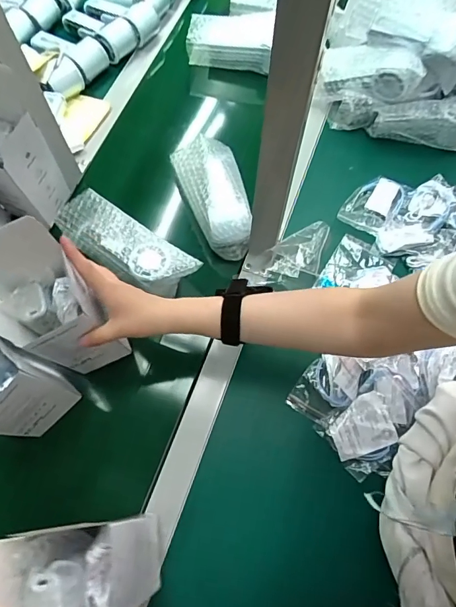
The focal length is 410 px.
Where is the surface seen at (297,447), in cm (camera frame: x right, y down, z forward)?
(9.8, 20.3, 58.4)

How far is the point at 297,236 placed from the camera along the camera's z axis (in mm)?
614

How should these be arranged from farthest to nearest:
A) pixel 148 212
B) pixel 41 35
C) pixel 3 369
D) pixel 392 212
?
pixel 148 212
pixel 41 35
pixel 392 212
pixel 3 369

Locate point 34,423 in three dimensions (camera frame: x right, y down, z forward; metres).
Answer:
(-0.230, 0.143, 0.492)

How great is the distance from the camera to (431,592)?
38.9cm

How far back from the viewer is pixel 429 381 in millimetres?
555

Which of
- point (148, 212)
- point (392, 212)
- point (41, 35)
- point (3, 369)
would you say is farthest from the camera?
point (148, 212)

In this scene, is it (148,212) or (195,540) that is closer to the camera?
(195,540)

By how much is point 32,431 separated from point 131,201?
79.6 centimetres

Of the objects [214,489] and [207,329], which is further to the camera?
[214,489]

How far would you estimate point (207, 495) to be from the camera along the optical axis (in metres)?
0.557

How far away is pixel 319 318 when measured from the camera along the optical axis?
1.377 feet

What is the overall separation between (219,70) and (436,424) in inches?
28.05

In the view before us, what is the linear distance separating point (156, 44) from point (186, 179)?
35.7 centimetres

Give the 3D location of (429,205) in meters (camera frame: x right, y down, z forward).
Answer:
(0.319, -0.156, 0.657)

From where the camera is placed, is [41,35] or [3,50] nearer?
[3,50]

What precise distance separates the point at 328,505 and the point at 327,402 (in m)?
0.137

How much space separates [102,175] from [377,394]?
916 millimetres

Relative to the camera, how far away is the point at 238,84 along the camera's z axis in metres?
0.826

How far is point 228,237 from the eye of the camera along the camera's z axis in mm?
578

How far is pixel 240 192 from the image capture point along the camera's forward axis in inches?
24.39

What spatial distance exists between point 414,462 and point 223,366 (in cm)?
26.7

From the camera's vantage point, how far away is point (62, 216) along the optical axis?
594mm
